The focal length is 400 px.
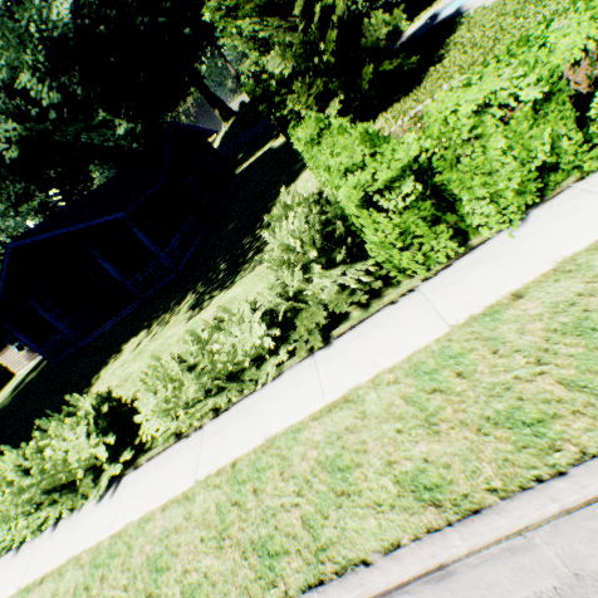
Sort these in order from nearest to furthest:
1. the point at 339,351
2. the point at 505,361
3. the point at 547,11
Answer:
the point at 505,361
the point at 339,351
the point at 547,11

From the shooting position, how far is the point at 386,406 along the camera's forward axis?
4.56 metres

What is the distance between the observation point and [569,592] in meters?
2.74

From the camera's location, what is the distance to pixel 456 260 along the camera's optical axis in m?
5.72

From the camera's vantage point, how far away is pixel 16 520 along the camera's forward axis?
7.76 metres

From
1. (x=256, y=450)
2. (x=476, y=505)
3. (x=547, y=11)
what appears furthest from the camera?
(x=547, y=11)

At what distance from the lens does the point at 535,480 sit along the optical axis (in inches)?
126

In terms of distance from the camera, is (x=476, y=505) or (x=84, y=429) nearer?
(x=476, y=505)

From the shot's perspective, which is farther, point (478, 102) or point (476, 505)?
point (478, 102)

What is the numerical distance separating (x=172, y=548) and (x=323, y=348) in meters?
3.24

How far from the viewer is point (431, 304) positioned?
5.37 meters

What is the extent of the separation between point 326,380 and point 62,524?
5844 mm

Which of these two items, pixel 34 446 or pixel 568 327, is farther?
pixel 34 446

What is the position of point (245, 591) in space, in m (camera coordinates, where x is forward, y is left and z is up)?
(3.93, 0.53, -2.79)

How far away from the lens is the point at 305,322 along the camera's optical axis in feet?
20.8

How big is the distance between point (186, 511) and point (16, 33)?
84.4ft

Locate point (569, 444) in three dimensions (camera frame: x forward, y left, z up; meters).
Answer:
(3.23, -1.97, -1.06)

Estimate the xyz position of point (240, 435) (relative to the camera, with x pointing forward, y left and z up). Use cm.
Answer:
(582, 87, -196)

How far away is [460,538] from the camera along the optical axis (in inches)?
126

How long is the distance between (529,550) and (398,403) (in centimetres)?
168

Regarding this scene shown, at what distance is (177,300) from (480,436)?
12.4 meters

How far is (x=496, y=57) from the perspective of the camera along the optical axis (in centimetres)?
540

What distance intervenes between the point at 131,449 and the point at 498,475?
21.3 ft
